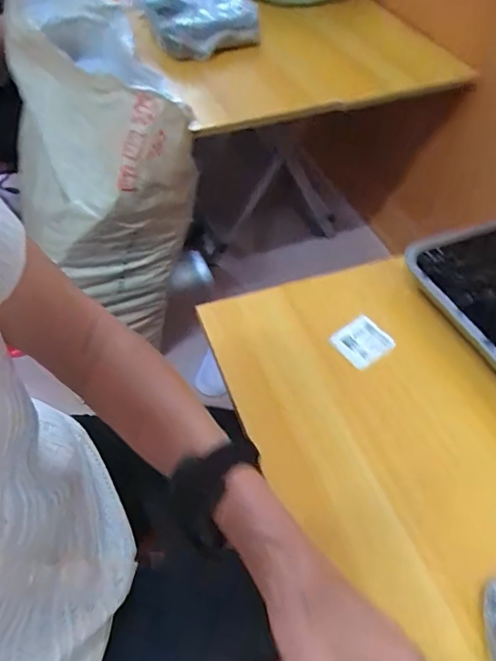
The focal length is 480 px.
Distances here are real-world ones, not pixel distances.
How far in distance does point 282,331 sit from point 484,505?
25.1 centimetres

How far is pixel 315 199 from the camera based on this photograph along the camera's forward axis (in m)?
1.357

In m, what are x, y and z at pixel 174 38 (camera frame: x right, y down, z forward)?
(-0.121, -0.482, 0.790)

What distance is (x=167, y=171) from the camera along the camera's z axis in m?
0.676

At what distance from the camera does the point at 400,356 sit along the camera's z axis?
0.514m

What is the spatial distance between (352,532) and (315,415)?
0.364ft

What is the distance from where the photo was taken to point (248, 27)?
32.84 inches

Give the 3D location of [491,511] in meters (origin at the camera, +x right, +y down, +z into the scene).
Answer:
(0.220, 0.164, 0.439)

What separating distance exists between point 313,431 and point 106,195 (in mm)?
410

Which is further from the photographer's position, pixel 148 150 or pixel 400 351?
pixel 148 150

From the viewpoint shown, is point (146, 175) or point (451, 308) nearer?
point (451, 308)

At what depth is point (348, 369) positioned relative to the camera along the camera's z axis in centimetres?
50.5

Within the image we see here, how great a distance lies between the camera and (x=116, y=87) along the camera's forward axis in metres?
0.559

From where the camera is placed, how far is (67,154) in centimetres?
64.5

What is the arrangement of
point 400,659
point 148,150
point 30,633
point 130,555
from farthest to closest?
point 148,150 → point 130,555 → point 30,633 → point 400,659

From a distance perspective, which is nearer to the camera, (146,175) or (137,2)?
(146,175)

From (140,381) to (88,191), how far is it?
41.9cm

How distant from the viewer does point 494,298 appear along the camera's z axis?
51.0 centimetres

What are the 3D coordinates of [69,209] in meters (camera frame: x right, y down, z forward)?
(-0.252, -0.171, 0.673)

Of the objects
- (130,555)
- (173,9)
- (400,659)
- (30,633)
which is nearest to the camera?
(400,659)

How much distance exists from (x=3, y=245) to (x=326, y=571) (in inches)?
9.85

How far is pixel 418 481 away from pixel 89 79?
585mm

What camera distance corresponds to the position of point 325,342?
51.8 centimetres
